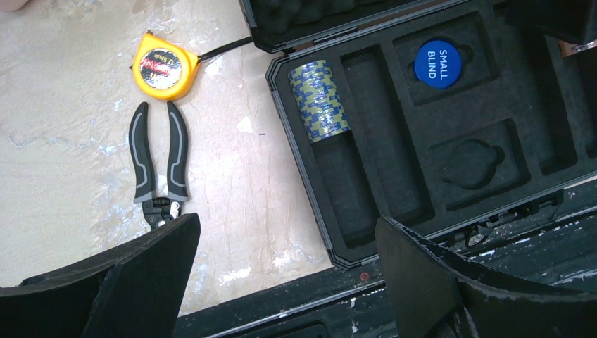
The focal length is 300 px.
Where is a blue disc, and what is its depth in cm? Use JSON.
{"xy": [438, 61], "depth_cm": 30.3}
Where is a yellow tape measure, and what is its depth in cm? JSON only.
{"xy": [165, 65], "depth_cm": 29.9}
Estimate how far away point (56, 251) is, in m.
0.322
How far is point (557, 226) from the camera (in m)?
0.359
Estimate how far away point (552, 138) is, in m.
0.319
